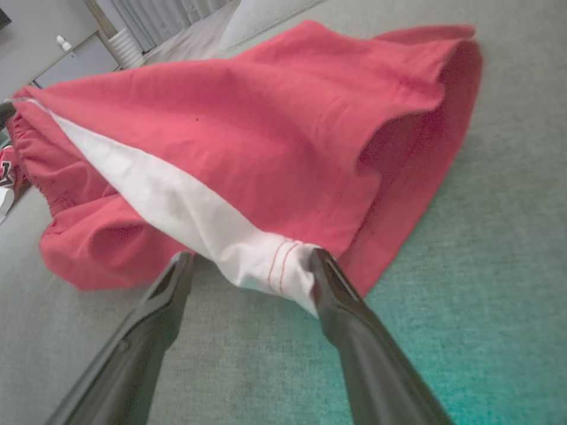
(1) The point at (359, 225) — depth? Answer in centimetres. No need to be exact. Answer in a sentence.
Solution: The camera sees the point at (359, 225) at a depth of 13 centimetres.
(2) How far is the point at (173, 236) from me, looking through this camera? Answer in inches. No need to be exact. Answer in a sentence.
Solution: From the lens, the point at (173, 236) is about 5 inches away.
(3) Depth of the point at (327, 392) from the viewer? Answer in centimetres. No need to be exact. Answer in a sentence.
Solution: The point at (327, 392) sits 10 centimetres from the camera.
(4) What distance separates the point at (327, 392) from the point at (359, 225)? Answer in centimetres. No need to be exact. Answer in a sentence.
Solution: The actual distance between the point at (327, 392) and the point at (359, 225) is close to 7 centimetres.
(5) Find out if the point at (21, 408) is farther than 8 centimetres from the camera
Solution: yes
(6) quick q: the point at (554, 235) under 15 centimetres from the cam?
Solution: yes
